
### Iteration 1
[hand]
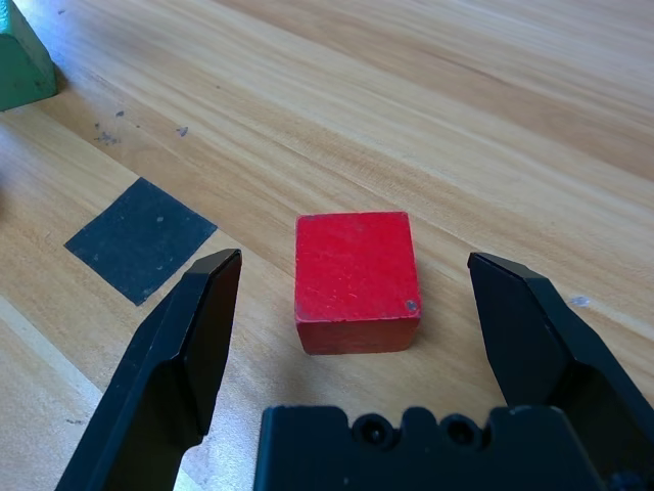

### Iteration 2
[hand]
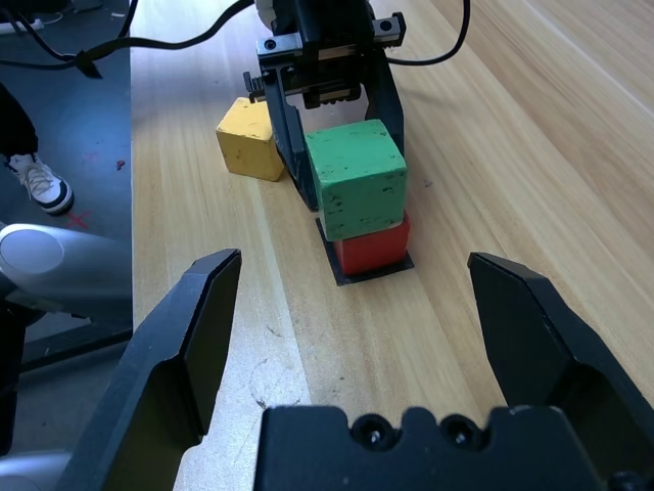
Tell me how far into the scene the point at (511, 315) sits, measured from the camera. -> approximately 10.2 cm
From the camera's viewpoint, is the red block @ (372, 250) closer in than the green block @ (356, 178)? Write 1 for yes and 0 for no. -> 0
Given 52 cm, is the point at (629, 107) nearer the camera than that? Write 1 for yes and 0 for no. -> 1
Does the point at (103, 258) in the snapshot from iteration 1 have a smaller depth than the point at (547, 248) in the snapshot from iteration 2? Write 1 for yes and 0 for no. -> 1
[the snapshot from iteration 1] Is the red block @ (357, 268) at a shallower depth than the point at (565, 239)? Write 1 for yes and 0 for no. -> 1
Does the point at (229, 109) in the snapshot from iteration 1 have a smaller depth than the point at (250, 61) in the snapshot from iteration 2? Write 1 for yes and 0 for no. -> 1
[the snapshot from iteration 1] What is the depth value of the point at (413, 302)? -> approximately 12.2 cm
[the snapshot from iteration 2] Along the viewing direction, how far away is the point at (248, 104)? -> approximately 28.1 cm
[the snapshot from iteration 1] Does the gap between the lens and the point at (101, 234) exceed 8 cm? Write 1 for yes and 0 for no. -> 1
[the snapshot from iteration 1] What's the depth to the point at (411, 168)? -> approximately 19.8 cm
